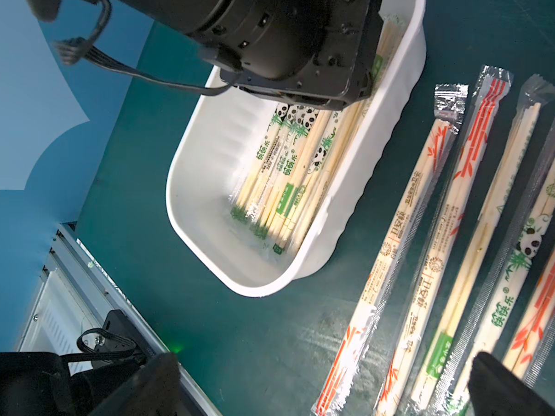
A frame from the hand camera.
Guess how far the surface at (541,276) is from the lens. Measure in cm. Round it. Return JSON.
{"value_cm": 17}
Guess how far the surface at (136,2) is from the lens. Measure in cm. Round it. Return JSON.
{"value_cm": 13}
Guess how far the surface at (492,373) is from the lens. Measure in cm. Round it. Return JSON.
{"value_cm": 8}
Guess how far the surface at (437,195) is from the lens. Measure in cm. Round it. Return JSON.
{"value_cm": 21}
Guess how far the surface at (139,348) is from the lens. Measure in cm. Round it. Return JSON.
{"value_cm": 37}
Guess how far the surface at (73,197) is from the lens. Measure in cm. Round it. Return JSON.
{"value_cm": 53}
